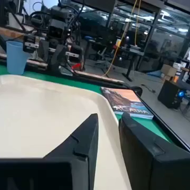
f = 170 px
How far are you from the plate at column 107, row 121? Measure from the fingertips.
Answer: 14.1 in
